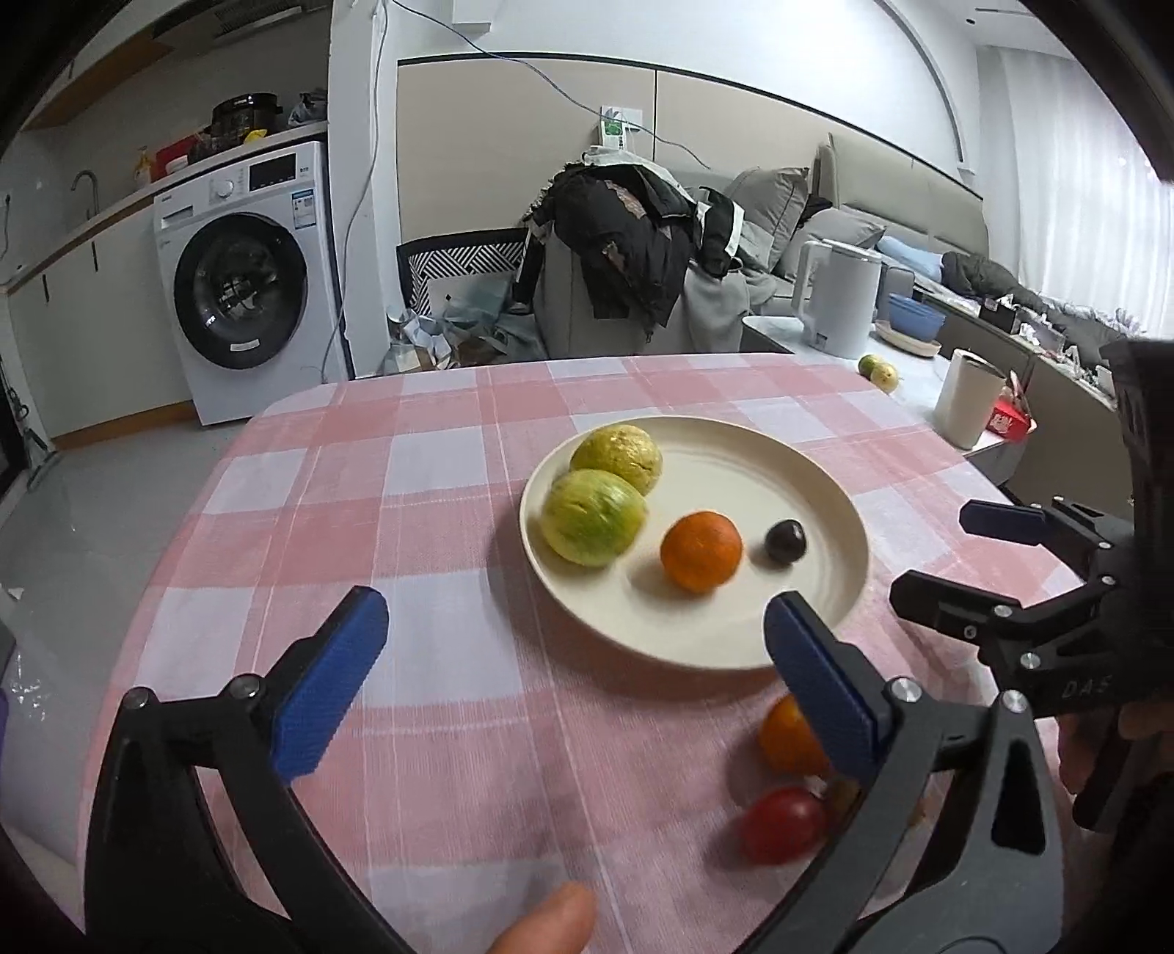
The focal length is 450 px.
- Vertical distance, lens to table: 0.183 metres
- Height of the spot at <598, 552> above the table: 0.029 metres
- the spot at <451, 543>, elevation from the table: 0.000 metres
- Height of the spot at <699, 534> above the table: 0.036 metres
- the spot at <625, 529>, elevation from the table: 0.038 metres
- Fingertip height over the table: 0.079 metres
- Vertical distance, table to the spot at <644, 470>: 0.037 metres
